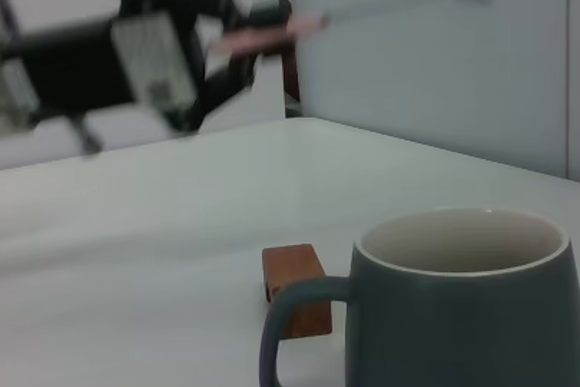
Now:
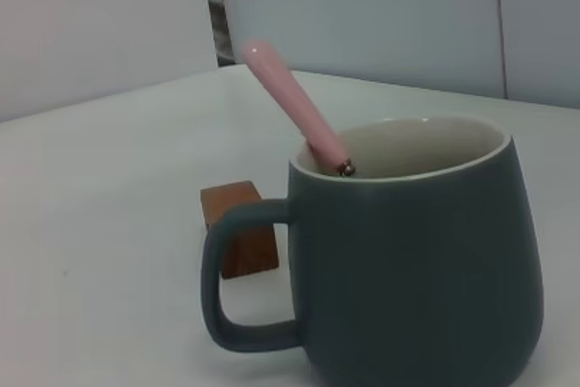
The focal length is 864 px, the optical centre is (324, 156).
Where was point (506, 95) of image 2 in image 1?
[567, 174]
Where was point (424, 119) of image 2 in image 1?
[486, 211]
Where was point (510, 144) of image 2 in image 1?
[568, 247]
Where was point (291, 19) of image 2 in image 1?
[359, 78]
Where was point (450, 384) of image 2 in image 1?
out of view
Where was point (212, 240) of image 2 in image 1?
[274, 311]
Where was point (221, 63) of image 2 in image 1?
[288, 114]
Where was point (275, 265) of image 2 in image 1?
[328, 331]
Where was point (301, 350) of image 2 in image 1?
out of view
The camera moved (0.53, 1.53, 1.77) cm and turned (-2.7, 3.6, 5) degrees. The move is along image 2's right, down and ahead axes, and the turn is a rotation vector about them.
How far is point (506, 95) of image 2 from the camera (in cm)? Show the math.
Match in image 1: (567, 174)
Lens distortion: small
Without the rotation = (567, 174) rotated by (2.7, -3.6, -5) degrees = (508, 115)
Parallax in y = 115 - 95 = 20 px
Pixels from centre = 115 - 156 = -41 px
Depth = (focal length * move down - pixels from centre * move ahead) / parallax = (864 * 1.53 - (-41) * 1.77) / 20 = (1321.92 - (-72.57)) / 20 = 1394.49 / 20 = 69.7 cm
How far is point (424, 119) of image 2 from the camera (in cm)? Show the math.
Match in image 1: (486, 211)
Lens distortion: small
Without the rotation = (486, 211) rotated by (2.7, -3.6, -5) degrees = (433, 158)
Parallax in y = 158 - 119 = 39 px
Pixels from centre = 158 - 156 = 2 px
Depth = (focal length * move down - pixels from centre * move ahead) / parallax = (864 * 1.53 - 2 * 1.77) / 39 = (1321.92 - 3.54) / 39 = 1318.38 / 39 = 33.8 cm
